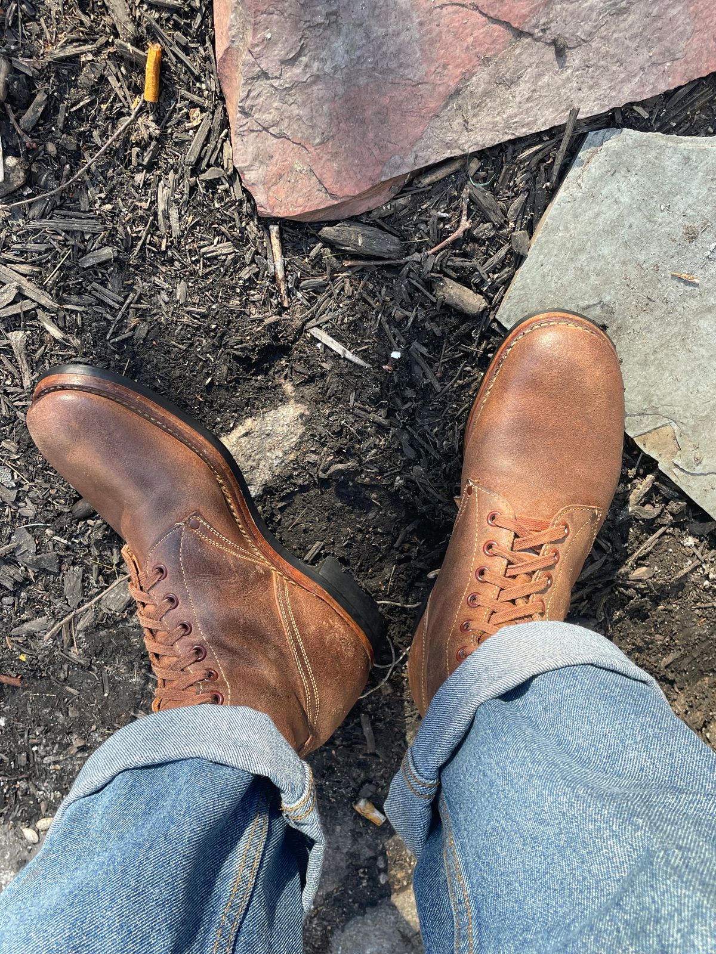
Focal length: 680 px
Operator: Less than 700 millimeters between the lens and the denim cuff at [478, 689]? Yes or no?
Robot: Yes.
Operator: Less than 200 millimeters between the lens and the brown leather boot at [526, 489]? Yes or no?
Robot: No.
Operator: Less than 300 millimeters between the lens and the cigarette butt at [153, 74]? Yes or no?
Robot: No.
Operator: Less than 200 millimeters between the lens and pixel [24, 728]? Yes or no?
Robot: No.
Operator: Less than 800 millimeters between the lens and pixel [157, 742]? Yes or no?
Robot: Yes.
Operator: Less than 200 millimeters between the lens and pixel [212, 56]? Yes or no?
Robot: No.
